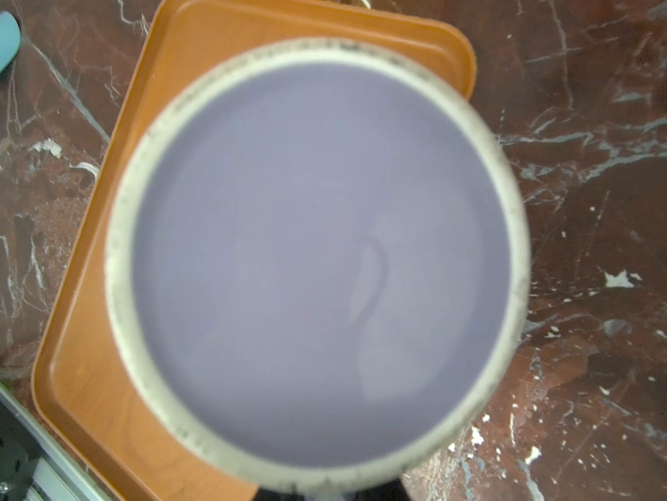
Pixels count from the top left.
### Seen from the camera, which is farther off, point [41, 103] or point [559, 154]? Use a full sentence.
Seen from the camera, of point [41, 103] and point [559, 154] the further one is point [41, 103].

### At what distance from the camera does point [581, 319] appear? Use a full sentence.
From the lens, point [581, 319] is about 15.7 cm away.

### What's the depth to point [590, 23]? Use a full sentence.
Point [590, 23] lies at roughly 16.6 cm from the camera.

